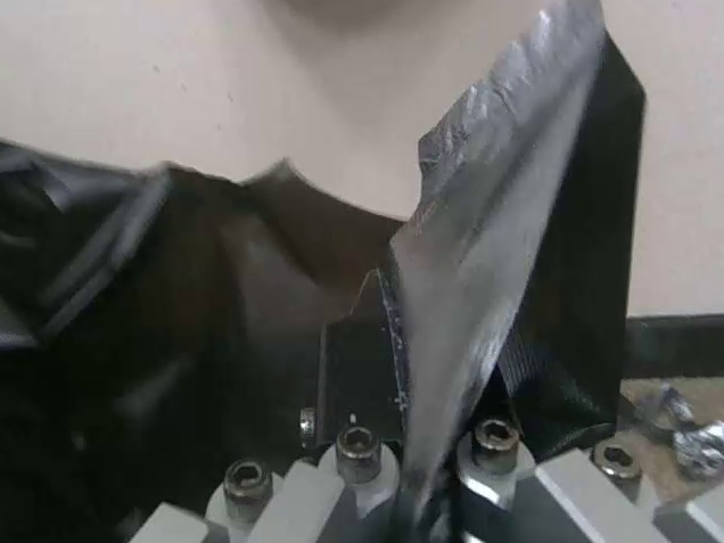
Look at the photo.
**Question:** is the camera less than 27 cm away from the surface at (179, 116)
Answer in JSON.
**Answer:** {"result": false}

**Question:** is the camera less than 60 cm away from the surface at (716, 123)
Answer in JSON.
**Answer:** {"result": true}

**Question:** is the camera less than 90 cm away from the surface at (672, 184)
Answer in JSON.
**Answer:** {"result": true}

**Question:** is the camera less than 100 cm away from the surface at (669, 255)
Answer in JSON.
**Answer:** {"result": true}

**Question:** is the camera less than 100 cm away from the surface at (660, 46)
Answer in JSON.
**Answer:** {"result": true}

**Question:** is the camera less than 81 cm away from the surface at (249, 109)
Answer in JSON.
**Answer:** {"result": true}

